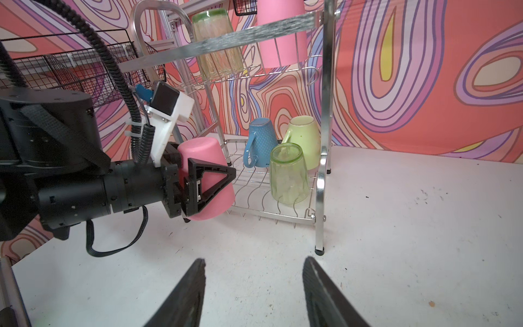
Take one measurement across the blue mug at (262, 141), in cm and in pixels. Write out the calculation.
Actual size ~ 11.7 cm
Edges: (257, 166), (267, 118)
Size in pixels = sqrt((267 - 257)**2 + (166 - 118)**2) = 49 px
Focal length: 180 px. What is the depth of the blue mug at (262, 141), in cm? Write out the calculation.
Depth = focal length * actual size / size in pixels = 180 * 11.7 / 49 = 43.0 cm
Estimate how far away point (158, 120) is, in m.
0.217
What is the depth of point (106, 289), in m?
0.348
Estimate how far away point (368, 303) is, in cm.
25.8
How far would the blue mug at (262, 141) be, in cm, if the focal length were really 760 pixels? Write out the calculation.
Depth = focal length * actual size / size in pixels = 760 * 11.7 / 49 = 181.5 cm
